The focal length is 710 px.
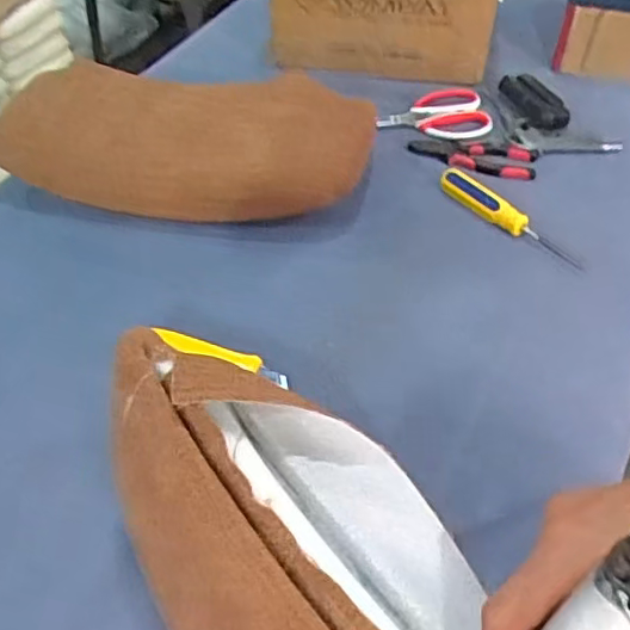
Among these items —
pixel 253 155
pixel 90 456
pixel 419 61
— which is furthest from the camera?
pixel 419 61

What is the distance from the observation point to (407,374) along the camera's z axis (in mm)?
685

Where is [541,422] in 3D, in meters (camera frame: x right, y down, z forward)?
(0.212, 0.101, 0.661)

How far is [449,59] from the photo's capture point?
38.94 inches

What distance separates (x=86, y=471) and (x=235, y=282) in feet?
0.811

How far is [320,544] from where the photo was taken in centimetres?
35.4

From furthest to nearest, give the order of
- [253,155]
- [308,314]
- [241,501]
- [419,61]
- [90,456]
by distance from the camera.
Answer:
[419,61] > [253,155] > [308,314] > [90,456] > [241,501]

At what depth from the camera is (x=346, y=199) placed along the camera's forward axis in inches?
30.97

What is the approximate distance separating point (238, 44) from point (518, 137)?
17.09 inches

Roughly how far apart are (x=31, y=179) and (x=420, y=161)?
1.528 feet

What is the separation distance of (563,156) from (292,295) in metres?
0.401

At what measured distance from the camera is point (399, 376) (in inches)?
26.84

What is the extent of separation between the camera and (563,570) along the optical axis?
28.3 cm

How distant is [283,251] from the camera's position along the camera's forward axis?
78.0 centimetres

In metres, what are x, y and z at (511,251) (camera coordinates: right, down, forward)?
(0.218, -0.071, 0.789)

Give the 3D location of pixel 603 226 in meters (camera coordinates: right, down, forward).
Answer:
(0.329, -0.101, 0.812)

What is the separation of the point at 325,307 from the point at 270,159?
18.5cm

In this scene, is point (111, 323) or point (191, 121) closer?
point (111, 323)

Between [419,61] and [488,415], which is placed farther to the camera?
[419,61]

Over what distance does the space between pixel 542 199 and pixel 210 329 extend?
1.380ft

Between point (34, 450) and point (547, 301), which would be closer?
point (34, 450)

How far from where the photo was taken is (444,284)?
0.758 metres

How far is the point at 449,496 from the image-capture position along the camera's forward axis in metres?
0.593
